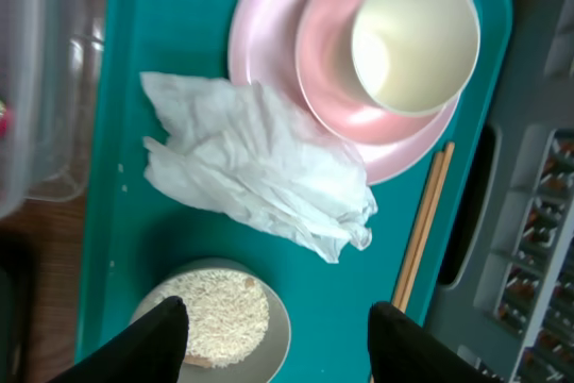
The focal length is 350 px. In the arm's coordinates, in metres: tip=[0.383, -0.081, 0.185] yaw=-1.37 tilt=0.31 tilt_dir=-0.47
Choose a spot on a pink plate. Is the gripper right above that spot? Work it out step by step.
Pink plate: at (265, 17)
Spot straight below the gripper: (234, 191)
Offset right in the image ≈ 0.026 m
Offset up in the image ≈ 0.125 m
Image right, in the arm's axes = (cos(yaw), sin(yaw)) = (cos(-1.37), sin(-1.37)) = (0.199, -0.980)
Image up, in the arm's axes = (-sin(yaw), cos(yaw)) = (0.980, 0.199)
Move = offset right × image right + offset up × image up = 0.026 × (0.199, -0.980) + 0.125 × (0.980, 0.199) = (0.128, -0.001) m
Target = tip + move = (0.383, -0.081) + (0.128, -0.001) = (0.511, -0.082) m
Distance to move = √(0.128² + (-0.001)²) = 0.128 m
Lined up (within 0.02 m)? 0.128 ≥ 0.02, so no
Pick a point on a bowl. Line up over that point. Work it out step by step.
Bowl: at (258, 367)
Spot straight below the gripper: (234, 191)
Offset right in the image ≈ 0.018 m
Offset up in the image ≈ -0.155 m
Image right, in the arm's axes = (cos(yaw), sin(yaw)) = (cos(-1.37), sin(-1.37)) = (0.199, -0.980)
Image up, in the arm's axes = (-sin(yaw), cos(yaw)) = (0.980, 0.199)
Move = offset right × image right + offset up × image up = 0.018 × (0.199, -0.980) + (-0.155) × (0.980, 0.199) = (-0.148, -0.048) m
Target = tip + move = (0.383, -0.081) + (-0.148, -0.048) = (0.235, -0.129) m
Distance to move = √((-0.148)² + (-0.048)²) = 0.156 m
Lined up before moving (within 0.02 m)? 0.156 ≥ 0.02, so no
